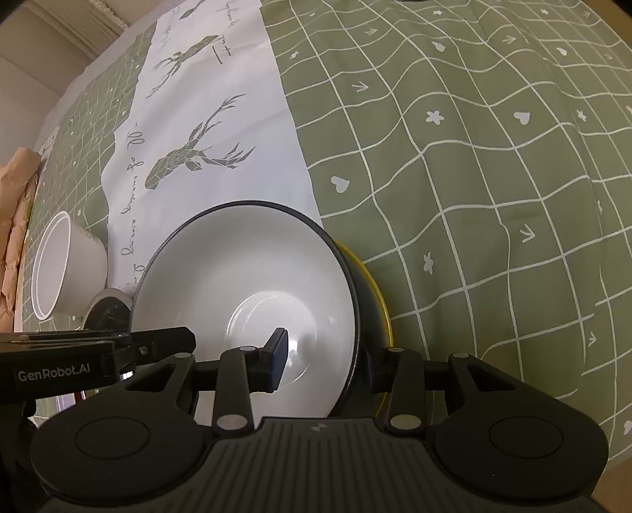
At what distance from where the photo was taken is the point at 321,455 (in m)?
0.048

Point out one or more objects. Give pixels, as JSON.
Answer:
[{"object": "yellow-rimmed dish", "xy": [377, 292]}]

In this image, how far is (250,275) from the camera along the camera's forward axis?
0.172 meters

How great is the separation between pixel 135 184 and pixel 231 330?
297mm

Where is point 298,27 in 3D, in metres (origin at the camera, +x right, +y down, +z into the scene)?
(-0.027, -0.328, 0.305)

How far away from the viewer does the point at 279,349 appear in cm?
11.4

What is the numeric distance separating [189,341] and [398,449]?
0.134 metres

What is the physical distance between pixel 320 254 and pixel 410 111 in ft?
0.483

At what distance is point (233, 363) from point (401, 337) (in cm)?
13.3

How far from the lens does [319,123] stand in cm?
25.2

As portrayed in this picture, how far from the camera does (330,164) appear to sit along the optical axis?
23.9 centimetres

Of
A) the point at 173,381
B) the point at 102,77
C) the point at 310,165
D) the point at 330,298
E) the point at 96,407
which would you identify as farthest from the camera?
the point at 102,77

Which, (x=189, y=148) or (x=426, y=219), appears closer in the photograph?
(x=426, y=219)

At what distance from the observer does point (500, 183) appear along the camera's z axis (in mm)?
182

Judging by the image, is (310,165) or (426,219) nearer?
(426,219)

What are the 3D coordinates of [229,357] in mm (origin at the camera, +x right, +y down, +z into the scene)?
(-29, 30, 91)

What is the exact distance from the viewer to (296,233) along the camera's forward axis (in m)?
0.141

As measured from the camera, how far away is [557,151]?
161 millimetres
